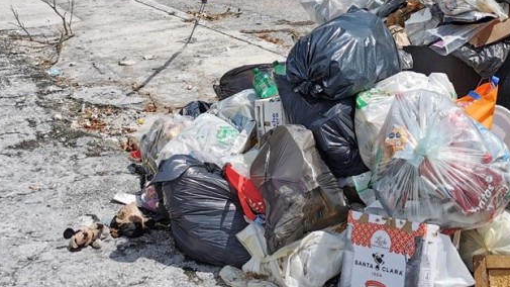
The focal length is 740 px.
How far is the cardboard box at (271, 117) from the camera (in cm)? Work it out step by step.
Edges: (259, 98), (259, 138)
Physical size ≈ 19.9 cm
Apparent size = 138 - 98 = 40 px
Depth = focal length * physical size / apparent size = 740 * 19.9 / 40 = 368.1 cm
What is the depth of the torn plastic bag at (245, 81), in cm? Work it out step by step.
Edges: (213, 89), (273, 66)
Physical size ≈ 38.6 cm
Apparent size = sqrt((273 - 213)^2 + (89 - 66)^2) = 64 px
Depth = focal length * physical size / apparent size = 740 * 38.6 / 64 = 446.3 cm
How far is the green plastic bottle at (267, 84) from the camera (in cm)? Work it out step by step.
Edges: (265, 67), (265, 98)
Physical size ≈ 17.5 cm
Apparent size = 98 - 67 = 31 px
Depth = focal length * physical size / apparent size = 740 * 17.5 / 31 = 417.7 cm
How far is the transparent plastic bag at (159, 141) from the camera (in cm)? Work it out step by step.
Edges: (188, 116), (147, 174)
Physical size ≈ 38.3 cm
Apparent size = sqrt((188 - 147)^2 + (174 - 116)^2) = 71 px
Depth = focal length * physical size / apparent size = 740 * 38.3 / 71 = 399.2 cm
